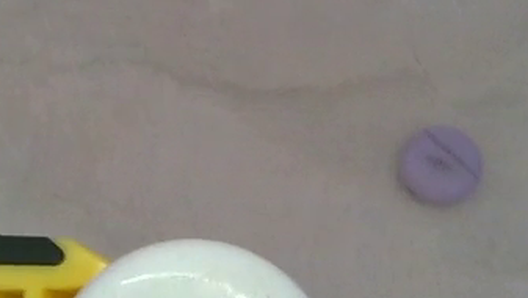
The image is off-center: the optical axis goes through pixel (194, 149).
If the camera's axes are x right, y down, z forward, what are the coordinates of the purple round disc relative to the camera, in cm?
[15.5, 0.6, 38.6]
